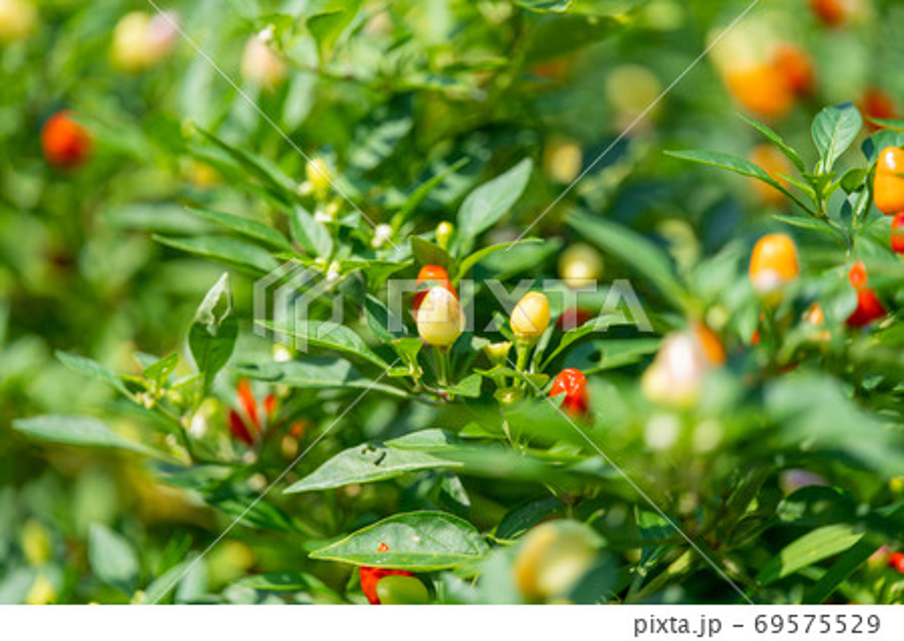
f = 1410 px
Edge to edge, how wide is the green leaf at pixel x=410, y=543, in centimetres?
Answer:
1.7 centimetres
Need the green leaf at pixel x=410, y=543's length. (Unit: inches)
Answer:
2.0 inches
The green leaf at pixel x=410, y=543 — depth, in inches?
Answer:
15.9 inches
